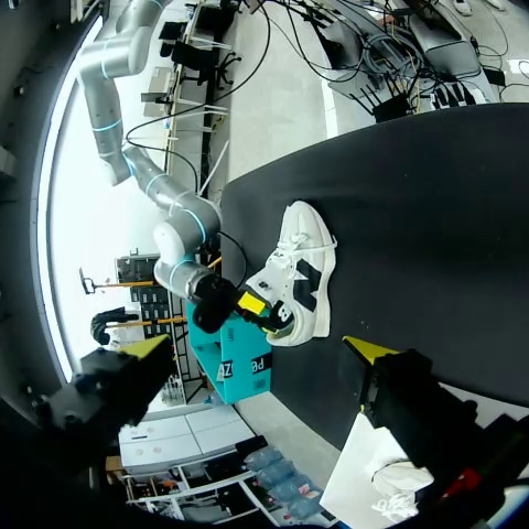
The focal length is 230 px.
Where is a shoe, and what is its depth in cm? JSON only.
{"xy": [290, 283], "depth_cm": 42.5}
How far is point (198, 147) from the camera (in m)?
3.23
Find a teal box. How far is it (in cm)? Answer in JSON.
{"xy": [234, 355], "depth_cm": 58.7}
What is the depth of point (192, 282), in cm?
50.2
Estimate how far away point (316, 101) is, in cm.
135.2
